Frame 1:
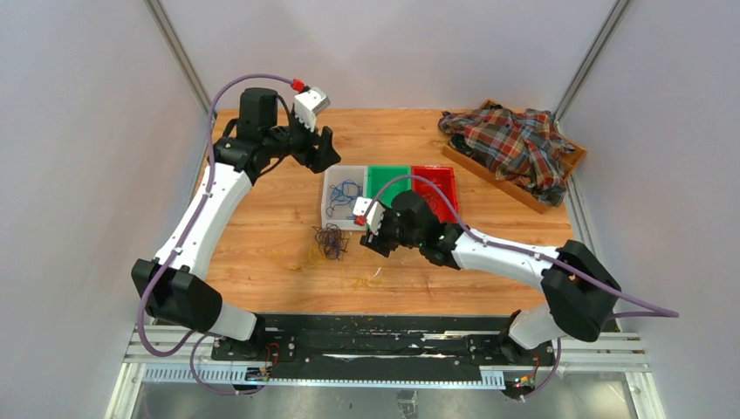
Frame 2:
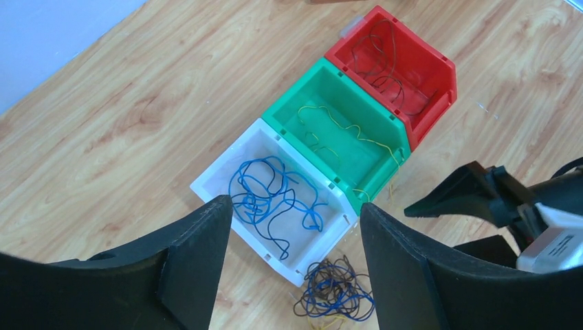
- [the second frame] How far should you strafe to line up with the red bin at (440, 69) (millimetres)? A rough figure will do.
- 199 mm right
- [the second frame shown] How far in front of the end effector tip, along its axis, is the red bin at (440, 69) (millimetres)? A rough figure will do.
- Approx. 300 mm
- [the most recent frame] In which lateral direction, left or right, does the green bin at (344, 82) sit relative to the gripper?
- Right
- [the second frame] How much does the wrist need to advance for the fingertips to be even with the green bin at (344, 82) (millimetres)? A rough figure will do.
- Approx. 257 mm
